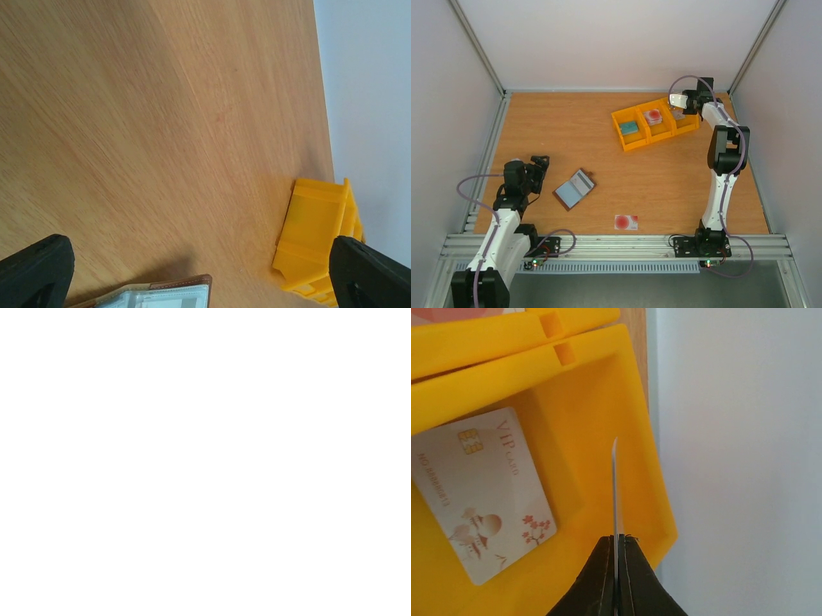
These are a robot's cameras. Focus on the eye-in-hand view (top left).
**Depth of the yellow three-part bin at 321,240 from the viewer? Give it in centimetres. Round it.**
Approx. 38 centimeters.

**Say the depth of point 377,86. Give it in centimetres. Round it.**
Approx. 51 centimeters.

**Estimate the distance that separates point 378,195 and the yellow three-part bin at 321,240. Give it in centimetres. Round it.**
Approx. 42 centimeters.

